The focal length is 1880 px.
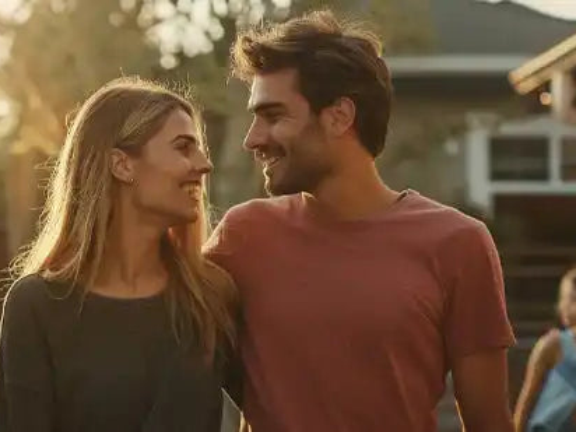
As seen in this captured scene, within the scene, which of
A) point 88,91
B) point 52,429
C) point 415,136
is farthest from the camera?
point 415,136

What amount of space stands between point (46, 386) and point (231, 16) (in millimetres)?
14143

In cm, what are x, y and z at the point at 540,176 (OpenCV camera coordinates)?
(326, -51, 2443)

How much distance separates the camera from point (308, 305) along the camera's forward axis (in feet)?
12.1

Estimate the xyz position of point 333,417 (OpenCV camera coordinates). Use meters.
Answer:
(0.09, 0.39, 3.68)

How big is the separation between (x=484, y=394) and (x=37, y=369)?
0.90 m

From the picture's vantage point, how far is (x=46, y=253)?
365cm

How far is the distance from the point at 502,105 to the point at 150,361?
47.7 ft

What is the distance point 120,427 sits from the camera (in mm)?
3492

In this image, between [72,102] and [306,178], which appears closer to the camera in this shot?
[306,178]

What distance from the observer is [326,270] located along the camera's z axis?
3723 millimetres

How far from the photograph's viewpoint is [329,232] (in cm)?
379

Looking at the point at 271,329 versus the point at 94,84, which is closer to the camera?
the point at 271,329

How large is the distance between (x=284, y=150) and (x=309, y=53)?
203 millimetres

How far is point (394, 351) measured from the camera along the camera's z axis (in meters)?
3.68

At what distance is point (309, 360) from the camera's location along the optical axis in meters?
3.69

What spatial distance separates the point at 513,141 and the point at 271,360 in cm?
2116

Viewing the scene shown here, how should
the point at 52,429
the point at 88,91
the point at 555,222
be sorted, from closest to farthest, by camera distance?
the point at 52,429 → the point at 88,91 → the point at 555,222

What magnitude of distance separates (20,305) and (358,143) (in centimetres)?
81

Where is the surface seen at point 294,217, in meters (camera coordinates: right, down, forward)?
(0.01, 0.00, 3.86)

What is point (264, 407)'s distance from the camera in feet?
12.3

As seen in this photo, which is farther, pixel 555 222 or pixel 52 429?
pixel 555 222

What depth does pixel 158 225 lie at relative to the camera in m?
3.69
